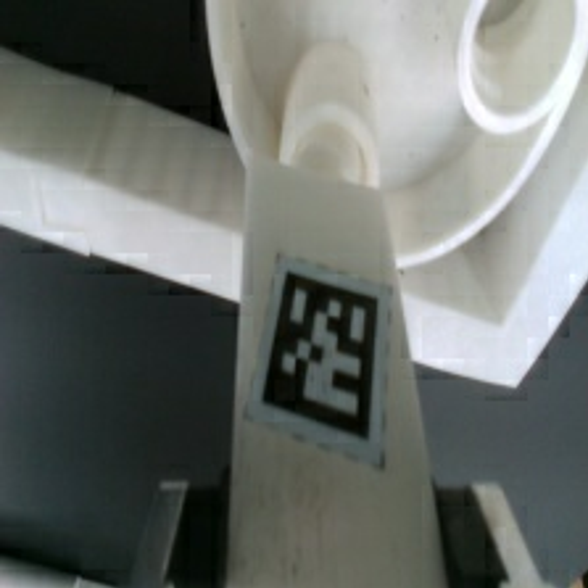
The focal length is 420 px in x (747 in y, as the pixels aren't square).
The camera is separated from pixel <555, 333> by 0.198 metres.
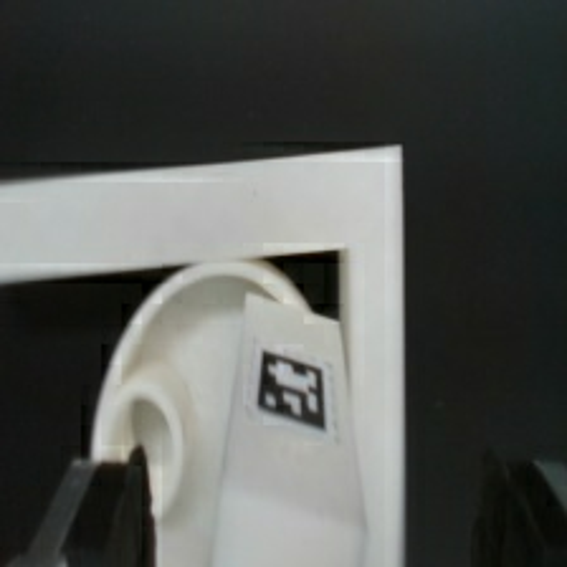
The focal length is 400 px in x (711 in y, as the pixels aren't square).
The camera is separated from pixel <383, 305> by 0.154 metres.
